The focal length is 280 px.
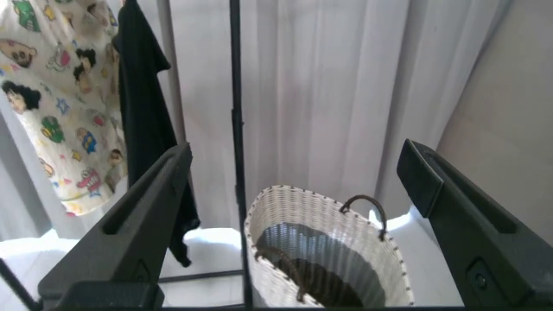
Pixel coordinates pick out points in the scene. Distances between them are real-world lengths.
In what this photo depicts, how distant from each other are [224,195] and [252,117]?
1.167 ft

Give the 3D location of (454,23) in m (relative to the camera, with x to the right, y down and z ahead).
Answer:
(0.601, -0.439, 0.927)

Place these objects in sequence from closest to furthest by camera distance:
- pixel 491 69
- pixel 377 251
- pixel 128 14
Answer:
pixel 128 14, pixel 377 251, pixel 491 69

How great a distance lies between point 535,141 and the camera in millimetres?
907

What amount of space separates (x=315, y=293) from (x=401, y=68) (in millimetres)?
800

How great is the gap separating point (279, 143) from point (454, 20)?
717mm

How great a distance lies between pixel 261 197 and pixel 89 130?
1.604 ft

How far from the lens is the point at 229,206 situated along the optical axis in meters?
1.15

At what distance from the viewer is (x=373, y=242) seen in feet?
2.53

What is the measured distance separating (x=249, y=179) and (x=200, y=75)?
1.339ft

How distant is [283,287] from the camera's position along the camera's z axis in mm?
601

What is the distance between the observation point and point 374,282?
76.9 centimetres

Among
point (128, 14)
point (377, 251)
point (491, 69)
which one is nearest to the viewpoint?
point (128, 14)

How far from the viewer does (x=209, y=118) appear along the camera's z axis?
36.79 inches

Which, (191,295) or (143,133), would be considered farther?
(191,295)

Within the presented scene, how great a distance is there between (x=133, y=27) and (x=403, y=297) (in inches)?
31.83

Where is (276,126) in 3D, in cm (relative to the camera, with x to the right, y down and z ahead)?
(0.4, -9.8, 97.3)

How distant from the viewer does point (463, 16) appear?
928 mm

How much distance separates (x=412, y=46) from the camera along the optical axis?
908mm

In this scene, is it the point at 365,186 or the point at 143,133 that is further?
the point at 365,186

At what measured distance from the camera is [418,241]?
1.34m

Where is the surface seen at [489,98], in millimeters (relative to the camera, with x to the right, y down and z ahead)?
(795, -207, 1029)

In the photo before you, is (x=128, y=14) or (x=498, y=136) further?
(x=498, y=136)
